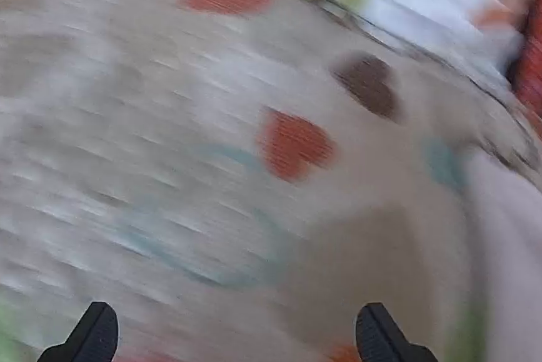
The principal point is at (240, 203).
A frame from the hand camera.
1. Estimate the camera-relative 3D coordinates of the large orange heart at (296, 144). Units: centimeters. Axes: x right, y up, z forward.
4.1, 4.1, 26.4
